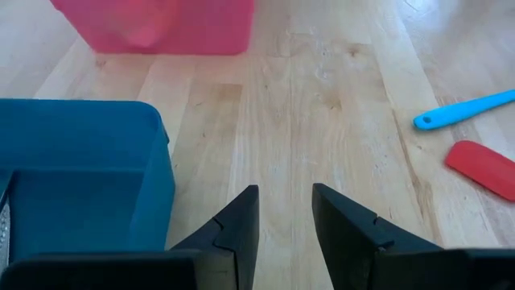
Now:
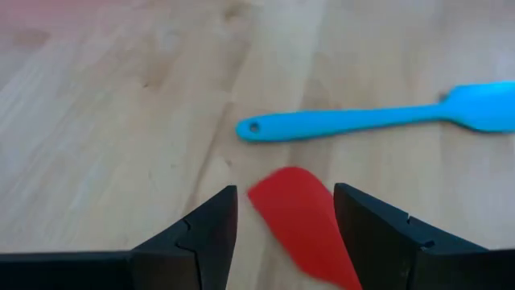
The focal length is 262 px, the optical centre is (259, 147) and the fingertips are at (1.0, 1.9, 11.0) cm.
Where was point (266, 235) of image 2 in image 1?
[472, 185]
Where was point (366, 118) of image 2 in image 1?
[488, 101]
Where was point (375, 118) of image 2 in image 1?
[493, 100]
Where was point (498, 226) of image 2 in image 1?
out of view
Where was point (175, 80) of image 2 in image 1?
[347, 101]
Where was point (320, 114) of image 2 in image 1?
[460, 104]
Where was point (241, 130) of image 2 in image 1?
[418, 124]
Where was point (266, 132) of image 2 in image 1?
[436, 121]
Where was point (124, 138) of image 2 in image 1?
[341, 144]
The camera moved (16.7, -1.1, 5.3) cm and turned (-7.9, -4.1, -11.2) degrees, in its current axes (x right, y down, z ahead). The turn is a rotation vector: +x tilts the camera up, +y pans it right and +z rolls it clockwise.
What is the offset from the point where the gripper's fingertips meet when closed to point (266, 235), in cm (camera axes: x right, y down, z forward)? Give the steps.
Same point in image 1: (472, 185)
Lens distortion: small
With the camera's turn undone = (472, 185) rotated by (7.9, 4.1, 11.2) degrees = (491, 194)
Disparity in x = 491 - 266 = 225 px
Pixels from centre = 491 - 259 = 232 px
Depth = (focal length × move right - pixels from centre × move ahead) / disparity = (262 × 16.7 - 232 × 5.3) / 225 = (4375.4 - 1229.6) / 225 = 3145.8 / 225 = 14.0 cm
Right of the camera = (x - centre x) × depth / focal length = (266 - 259) × 14.0 / 262 = 0.4 cm
Down from the camera = (y - centre y) × depth / focal length = (235 - 147) × 14.0 / 262 = 4.7 cm
From the fingertips = (right, down, depth) - fingertips = (0.4, 4.7, 14.0) - (1.0, 1.9, 11.0) = (-0.6, 2.8, 3.0) cm
Would the fingertips close on that exact spot? no
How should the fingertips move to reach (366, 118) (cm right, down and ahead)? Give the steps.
Same point in image 1: (488, 101)
Lens distortion: small
With the camera's turn undone = (488, 101) rotated by (7.9, 4.1, 11.2) degrees = (538, 111)
Disparity in x = 538 - 366 = 172 px
Pixels from centre = 538 - 259 = 279 px
Depth = (focal length × move right - pixels from centre × move ahead) / disparity = (262 × 16.7 - 279 × 5.3) / 172 = (4375.4 - 1478.7) / 172 = 2896.7 / 172 = 16.8 cm
Right of the camera = (x - centre x) × depth / focal length = (366 - 259) × 16.8 / 262 = 6.9 cm
Down from the camera = (y - centre y) × depth / focal length = (118 - 147) × 16.8 / 262 = -1.9 cm
From the fingertips = (right, down, depth) - fingertips = (6.9, -1.9, 16.8) - (1.0, 1.9, 11.0) = (5.9, -3.8, 5.8) cm
Would the fingertips close on that exact spot? no
